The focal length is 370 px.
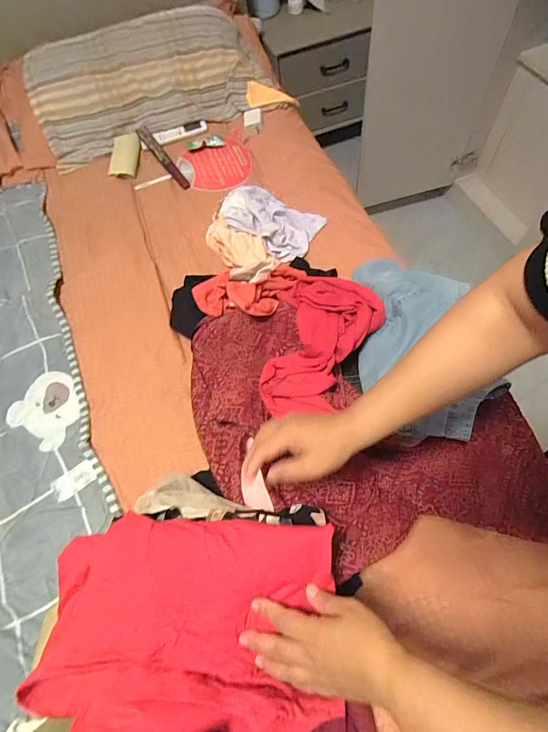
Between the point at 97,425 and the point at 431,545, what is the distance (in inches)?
24.34

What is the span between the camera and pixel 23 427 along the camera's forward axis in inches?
29.48

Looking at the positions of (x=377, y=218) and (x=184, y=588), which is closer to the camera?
(x=184, y=588)

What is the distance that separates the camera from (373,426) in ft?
1.204

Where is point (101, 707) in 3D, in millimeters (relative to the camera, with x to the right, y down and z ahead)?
(-162, 323, 371)

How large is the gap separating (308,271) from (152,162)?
631 mm

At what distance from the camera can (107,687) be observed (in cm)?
37.6

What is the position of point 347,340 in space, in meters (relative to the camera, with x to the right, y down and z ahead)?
(0.123, -0.044, 0.597)

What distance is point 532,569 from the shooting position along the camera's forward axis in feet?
1.762

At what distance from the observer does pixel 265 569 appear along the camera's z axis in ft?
1.305

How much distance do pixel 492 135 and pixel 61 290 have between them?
1.507 m

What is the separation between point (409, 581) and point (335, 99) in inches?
70.48

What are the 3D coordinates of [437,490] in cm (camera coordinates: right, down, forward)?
(24.2, 18.2, 53.6)

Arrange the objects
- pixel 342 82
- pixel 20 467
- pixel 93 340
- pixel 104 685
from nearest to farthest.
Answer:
pixel 104 685 → pixel 20 467 → pixel 93 340 → pixel 342 82

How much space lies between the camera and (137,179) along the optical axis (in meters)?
1.064

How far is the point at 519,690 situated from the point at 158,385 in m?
0.731

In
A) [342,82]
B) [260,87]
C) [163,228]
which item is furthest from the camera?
[342,82]

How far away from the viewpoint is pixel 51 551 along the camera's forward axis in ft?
2.083

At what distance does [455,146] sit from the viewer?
4.559 feet

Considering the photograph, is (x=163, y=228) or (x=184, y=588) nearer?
(x=184, y=588)

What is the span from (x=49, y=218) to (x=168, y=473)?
31.00 inches

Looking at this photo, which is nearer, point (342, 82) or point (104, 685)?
point (104, 685)

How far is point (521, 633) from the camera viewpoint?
0.510m
